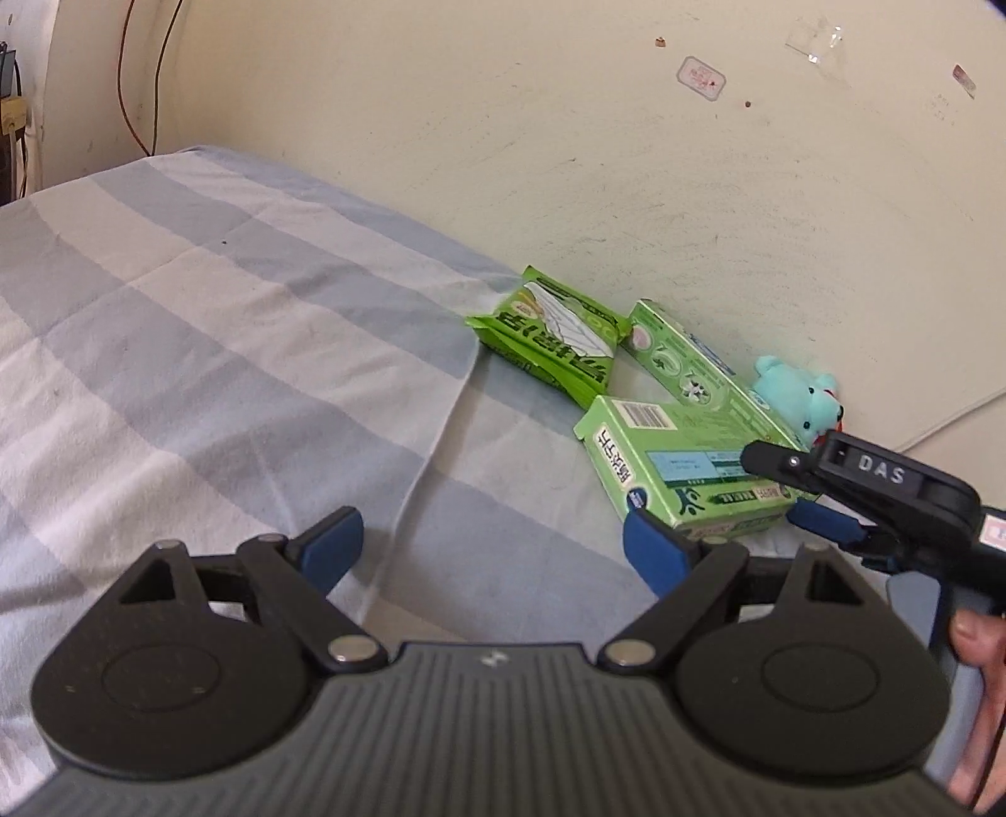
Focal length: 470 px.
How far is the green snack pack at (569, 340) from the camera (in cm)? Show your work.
Actual size ≈ 7.3 cm
Edges: (505, 299), (611, 367)
Apparent size = √((611 - 505)² + (367 - 299)²) = 126 px
Distance = focal length · actual size / apparent size = 470 · 7.3 / 126 = 27.2 cm
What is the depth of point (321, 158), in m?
0.367
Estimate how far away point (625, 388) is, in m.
0.302
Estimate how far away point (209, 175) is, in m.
0.309
